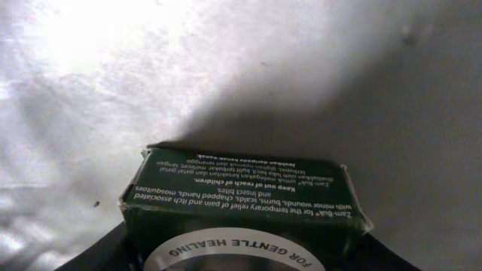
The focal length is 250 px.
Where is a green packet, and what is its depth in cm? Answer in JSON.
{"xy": [233, 211], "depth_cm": 6.3}
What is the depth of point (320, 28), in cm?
5.6
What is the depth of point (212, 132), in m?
0.07
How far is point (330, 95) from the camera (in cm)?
6.5
